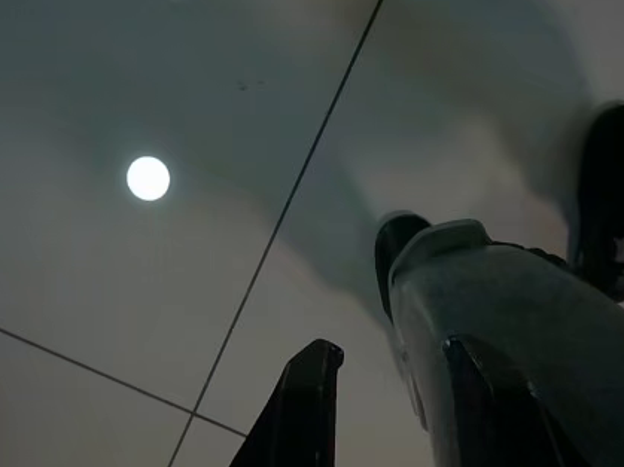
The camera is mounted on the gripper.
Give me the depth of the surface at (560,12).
Seen from the camera, the surface at (560,12) lies at a depth of 55.4cm.
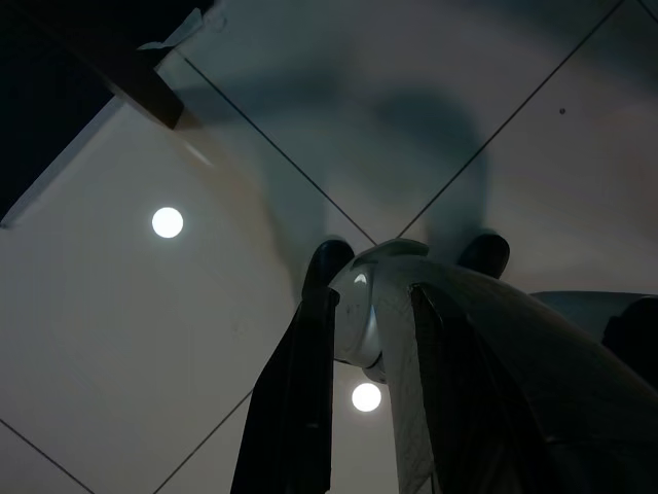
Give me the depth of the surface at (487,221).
Seen from the camera, the surface at (487,221) lies at a depth of 64.1cm.
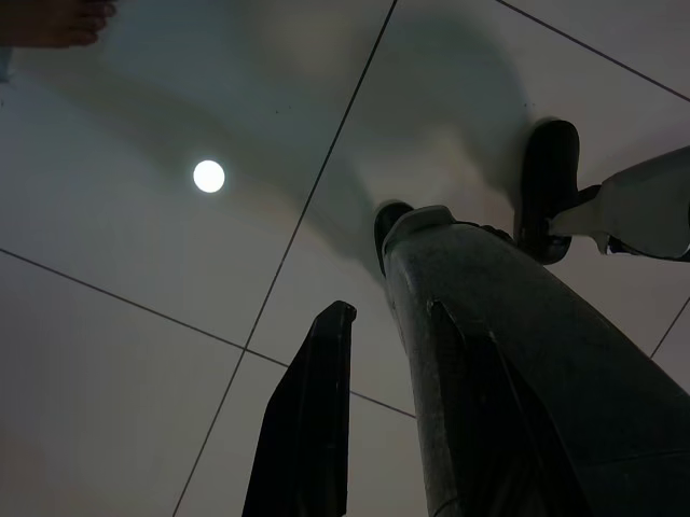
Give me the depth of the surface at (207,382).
Seen from the camera, the surface at (207,382) lies at a depth of 64.9cm.
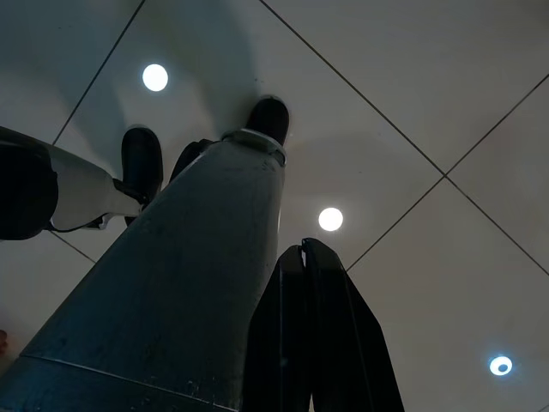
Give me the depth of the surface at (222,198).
Seen from the camera, the surface at (222,198) lies at a depth of 14.3cm.
